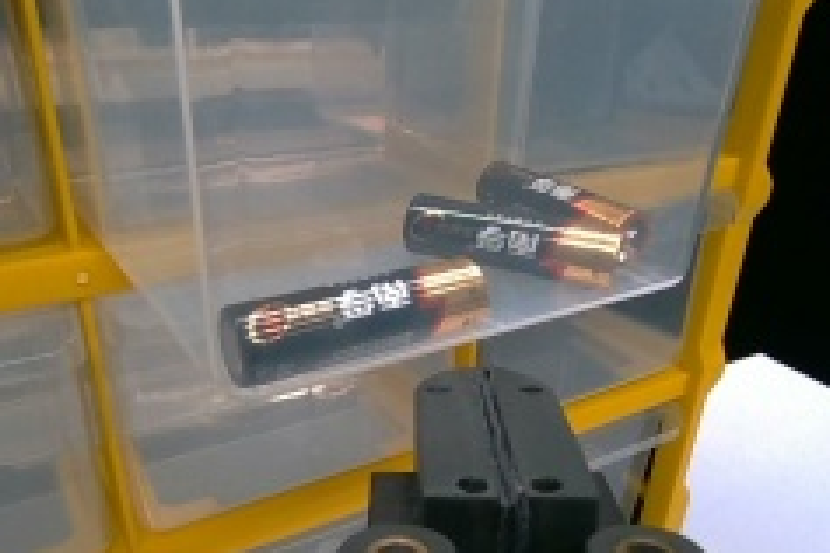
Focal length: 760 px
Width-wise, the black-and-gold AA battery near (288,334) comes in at 1.3 centimeters.
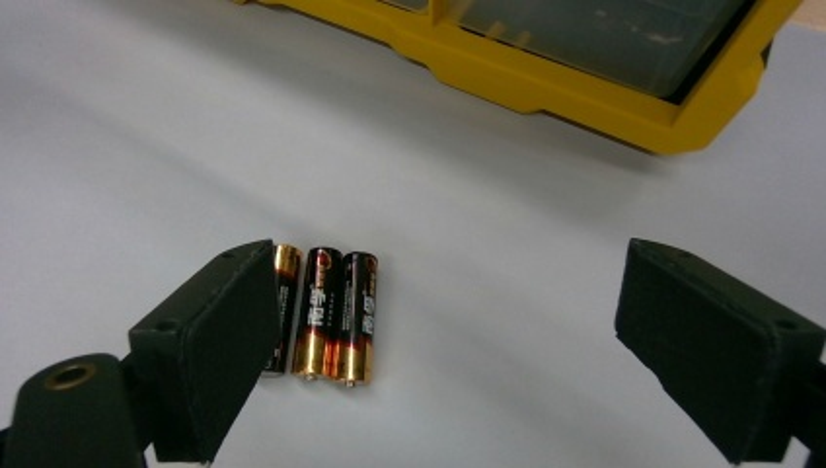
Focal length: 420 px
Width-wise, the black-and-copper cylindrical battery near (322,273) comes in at 1.4 centimeters.
